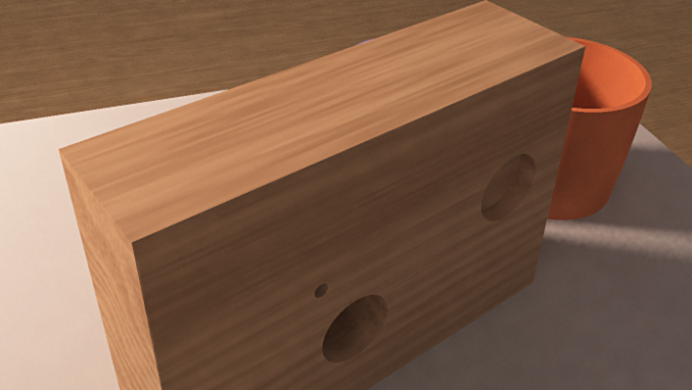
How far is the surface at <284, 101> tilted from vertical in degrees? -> 90
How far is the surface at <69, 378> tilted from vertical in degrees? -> 90
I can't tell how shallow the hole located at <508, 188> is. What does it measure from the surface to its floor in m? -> 0.009
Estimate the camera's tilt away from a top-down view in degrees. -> 51
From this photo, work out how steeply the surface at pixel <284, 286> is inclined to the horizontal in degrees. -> 90
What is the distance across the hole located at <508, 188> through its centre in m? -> 0.032
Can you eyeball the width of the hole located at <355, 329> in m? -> 0.032
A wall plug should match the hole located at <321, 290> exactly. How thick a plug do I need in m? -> 0.006
